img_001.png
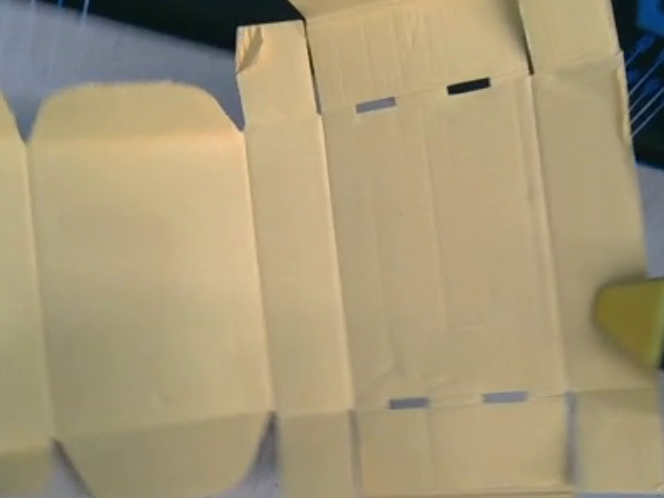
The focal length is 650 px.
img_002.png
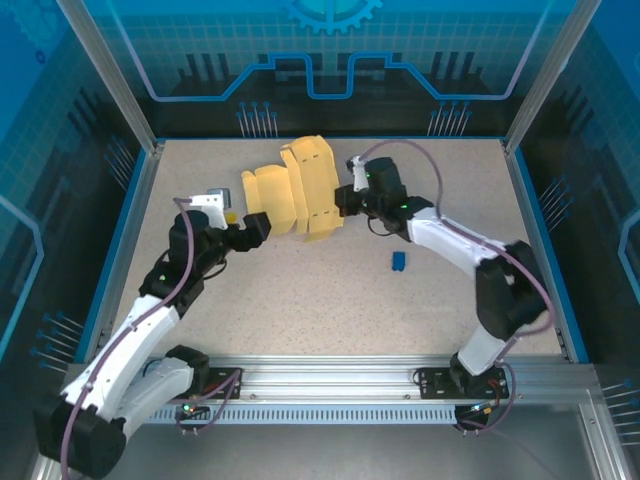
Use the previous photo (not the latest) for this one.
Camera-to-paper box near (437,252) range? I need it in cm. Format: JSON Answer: {"result_cm": 30.1}
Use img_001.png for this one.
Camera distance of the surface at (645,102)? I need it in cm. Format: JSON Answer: {"result_cm": 74.7}
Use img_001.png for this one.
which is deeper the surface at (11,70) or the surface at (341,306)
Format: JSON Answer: {"result": "surface at (11,70)"}
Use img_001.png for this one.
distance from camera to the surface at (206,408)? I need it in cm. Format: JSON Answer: {"result_cm": 31.0}
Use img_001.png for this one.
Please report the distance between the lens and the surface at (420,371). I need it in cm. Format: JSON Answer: {"result_cm": 30.2}
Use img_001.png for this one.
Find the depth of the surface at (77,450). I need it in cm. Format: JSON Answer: {"result_cm": 29.5}
